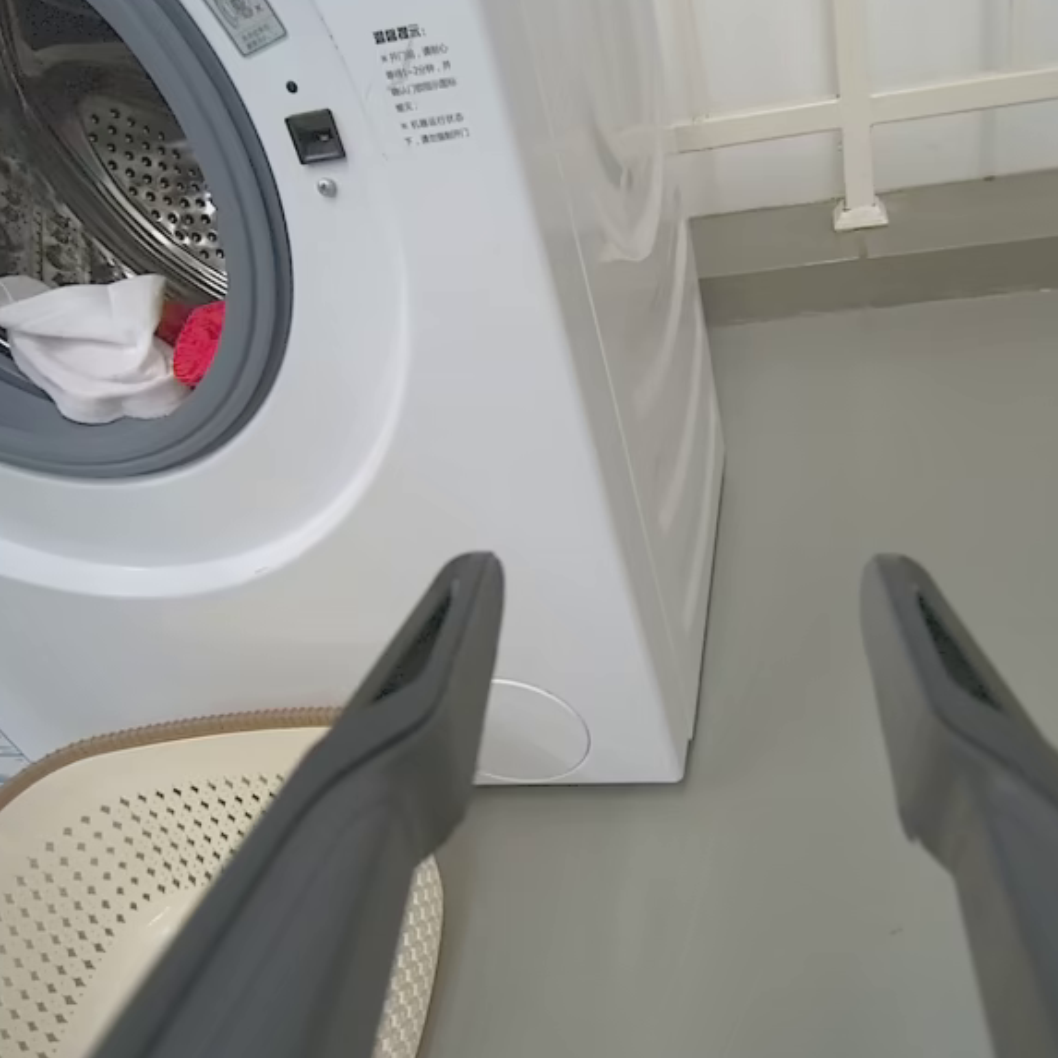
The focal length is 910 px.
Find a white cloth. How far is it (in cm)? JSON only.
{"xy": [91, 353], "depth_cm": 57.8}
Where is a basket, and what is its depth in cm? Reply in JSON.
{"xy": [115, 824], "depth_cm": 62.5}
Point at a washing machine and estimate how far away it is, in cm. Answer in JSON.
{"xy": [215, 71], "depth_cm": 40.1}
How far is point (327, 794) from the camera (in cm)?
7.5
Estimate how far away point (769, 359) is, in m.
1.181
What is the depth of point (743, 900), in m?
0.582
